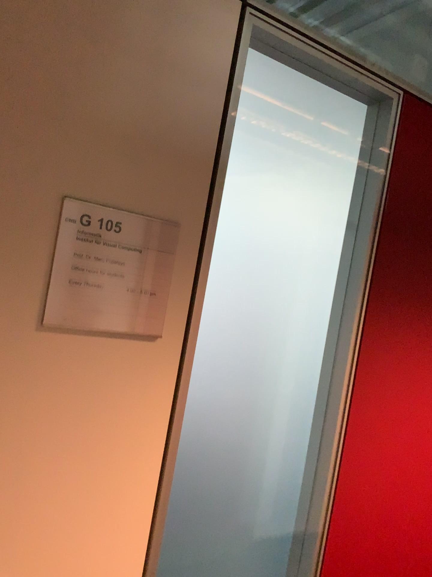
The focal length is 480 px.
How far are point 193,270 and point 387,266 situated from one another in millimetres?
557

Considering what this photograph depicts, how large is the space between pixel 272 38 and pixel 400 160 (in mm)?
454

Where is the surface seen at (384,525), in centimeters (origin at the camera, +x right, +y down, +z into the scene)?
(46, 65, 130)

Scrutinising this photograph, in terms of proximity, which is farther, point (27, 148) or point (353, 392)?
point (353, 392)

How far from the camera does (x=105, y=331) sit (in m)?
0.83

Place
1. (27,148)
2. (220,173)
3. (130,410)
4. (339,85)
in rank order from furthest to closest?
(339,85) → (220,173) → (130,410) → (27,148)

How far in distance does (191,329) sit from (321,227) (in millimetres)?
493

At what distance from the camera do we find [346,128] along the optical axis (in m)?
1.23

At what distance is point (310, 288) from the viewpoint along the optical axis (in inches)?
47.7

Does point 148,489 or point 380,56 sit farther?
point 380,56

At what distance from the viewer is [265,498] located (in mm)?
1165

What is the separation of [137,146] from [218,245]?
1.61 m

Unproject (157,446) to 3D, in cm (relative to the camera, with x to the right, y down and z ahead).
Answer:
(-11, 31, 91)

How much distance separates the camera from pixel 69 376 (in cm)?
81

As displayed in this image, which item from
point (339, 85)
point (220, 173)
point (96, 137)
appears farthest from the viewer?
point (339, 85)

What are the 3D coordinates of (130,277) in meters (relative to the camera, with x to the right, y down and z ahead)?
(-0.15, -0.01, 0.85)

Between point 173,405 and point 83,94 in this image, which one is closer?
point 83,94

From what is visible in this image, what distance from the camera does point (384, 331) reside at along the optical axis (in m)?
1.24

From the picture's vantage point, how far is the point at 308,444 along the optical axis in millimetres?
1217

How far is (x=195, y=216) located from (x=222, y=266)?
1.58 meters

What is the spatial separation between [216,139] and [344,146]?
463 millimetres

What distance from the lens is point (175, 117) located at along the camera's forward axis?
88 centimetres

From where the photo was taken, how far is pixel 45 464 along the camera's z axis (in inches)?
31.8
